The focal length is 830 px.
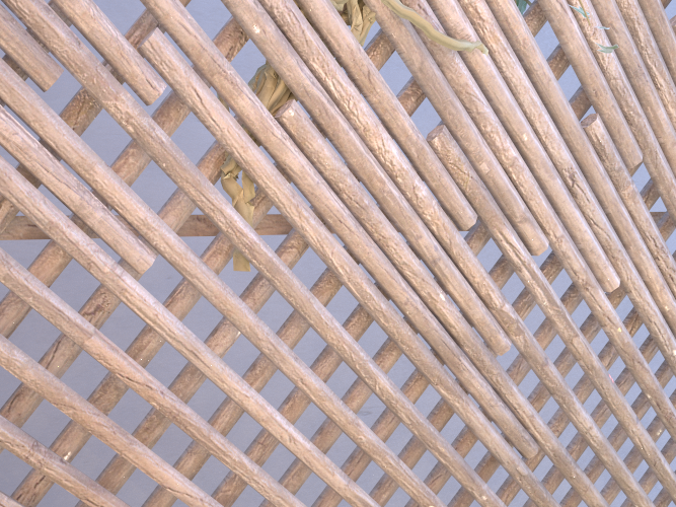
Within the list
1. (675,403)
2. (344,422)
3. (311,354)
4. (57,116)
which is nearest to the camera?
(57,116)

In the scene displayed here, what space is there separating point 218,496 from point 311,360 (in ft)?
5.07

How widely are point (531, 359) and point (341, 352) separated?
1.25 feet

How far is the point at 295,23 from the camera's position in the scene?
121 cm

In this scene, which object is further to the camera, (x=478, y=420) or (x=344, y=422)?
(x=478, y=420)

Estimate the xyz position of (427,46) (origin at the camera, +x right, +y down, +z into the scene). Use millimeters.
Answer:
(127, -270, 1331)

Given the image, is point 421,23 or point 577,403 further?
point 577,403

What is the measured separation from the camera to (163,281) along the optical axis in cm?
259

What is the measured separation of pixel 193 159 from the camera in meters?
2.62

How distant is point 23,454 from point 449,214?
719mm

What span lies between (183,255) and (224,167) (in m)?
0.14

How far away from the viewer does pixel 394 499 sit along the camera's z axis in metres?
2.92

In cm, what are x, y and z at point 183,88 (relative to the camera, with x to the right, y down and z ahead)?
(-18, -18, 115)

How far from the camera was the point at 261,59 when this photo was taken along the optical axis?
269 centimetres

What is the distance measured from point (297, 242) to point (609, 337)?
64 centimetres

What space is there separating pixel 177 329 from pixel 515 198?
585mm

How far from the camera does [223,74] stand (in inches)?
46.0

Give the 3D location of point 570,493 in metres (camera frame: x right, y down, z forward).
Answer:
(0.47, 0.46, 1.62)

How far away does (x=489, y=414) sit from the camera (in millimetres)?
1429

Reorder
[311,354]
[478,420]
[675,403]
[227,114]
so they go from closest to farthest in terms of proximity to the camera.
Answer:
1. [227,114]
2. [478,420]
3. [675,403]
4. [311,354]

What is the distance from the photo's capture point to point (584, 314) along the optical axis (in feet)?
10.5

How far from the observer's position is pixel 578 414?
151cm

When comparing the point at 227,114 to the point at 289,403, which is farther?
the point at 289,403
